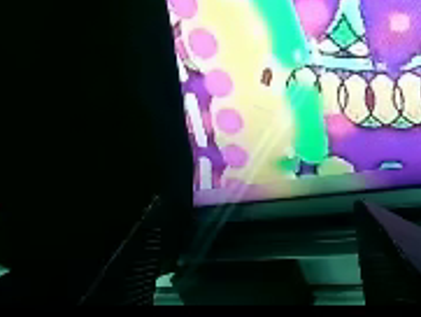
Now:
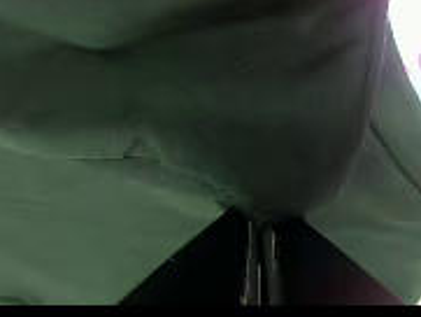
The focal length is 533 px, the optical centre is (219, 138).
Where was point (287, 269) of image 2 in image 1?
on the gripper
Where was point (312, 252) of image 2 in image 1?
on the gripper
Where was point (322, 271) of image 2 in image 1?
on the gripper
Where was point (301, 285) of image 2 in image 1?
on the gripper
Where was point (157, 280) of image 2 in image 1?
on the gripper
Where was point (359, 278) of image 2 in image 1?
on the gripper
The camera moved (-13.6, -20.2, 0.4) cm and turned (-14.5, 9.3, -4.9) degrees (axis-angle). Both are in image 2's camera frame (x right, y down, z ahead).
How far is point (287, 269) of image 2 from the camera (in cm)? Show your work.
Match in image 1: it moves with the camera, so can't triangulate
Depth by eye ≈ 12.7 cm
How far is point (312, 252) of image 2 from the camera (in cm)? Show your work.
Match in image 1: it moves with the camera, so can't triangulate
Depth by eye ≈ 12.7 cm
